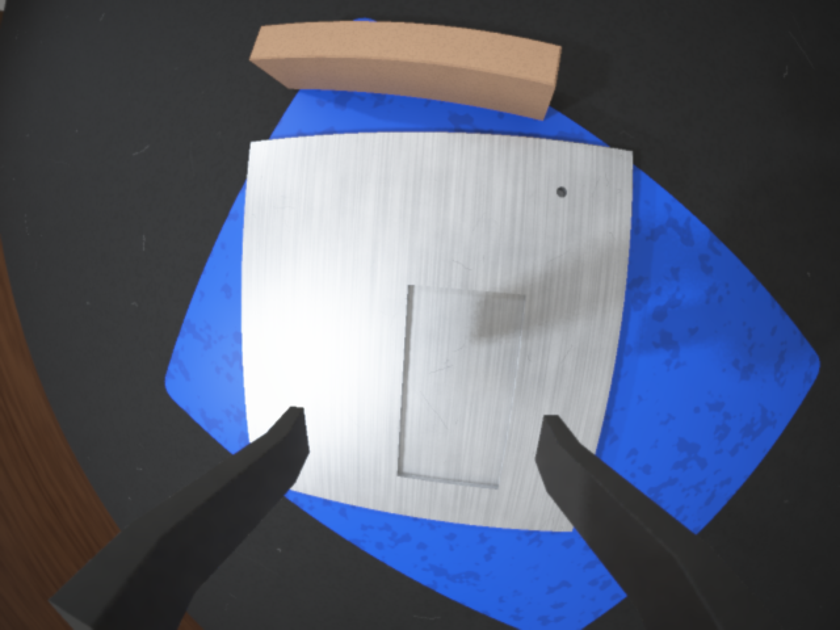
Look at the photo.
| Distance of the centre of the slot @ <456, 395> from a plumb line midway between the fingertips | 10 millimetres |
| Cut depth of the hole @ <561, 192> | 8 millimetres |
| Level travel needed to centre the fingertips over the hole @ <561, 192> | 98 millimetres |
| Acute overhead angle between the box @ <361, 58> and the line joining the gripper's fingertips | 11 deg |
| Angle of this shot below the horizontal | 76 deg |
